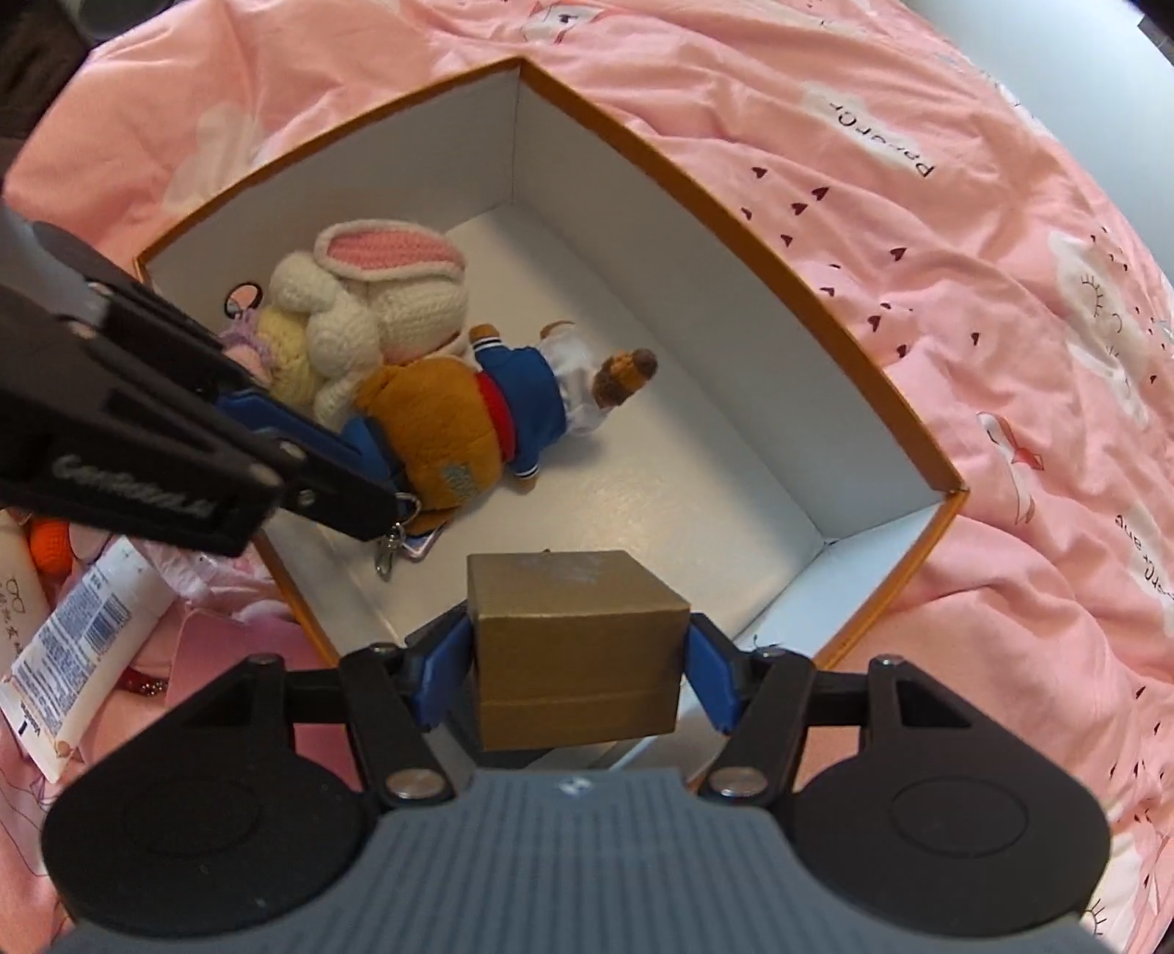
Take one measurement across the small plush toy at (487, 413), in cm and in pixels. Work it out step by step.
Actual size ≈ 10.5 cm
Endpoints: (395, 453), (630, 352)
Apparent size = √((630 − 395)² + (453 − 352)²) = 256 px
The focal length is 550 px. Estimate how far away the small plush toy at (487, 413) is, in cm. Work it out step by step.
Distance from the camera = focal length × actual size ÷ apparent size = 550 × 10.5 ÷ 256 = 22.6 cm
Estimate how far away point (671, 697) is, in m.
0.132
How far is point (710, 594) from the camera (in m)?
0.270
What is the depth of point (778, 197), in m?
0.339
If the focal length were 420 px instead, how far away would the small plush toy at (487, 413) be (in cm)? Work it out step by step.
Distance from the camera = focal length × actual size ÷ apparent size = 420 × 10.5 ÷ 256 = 17.2 cm
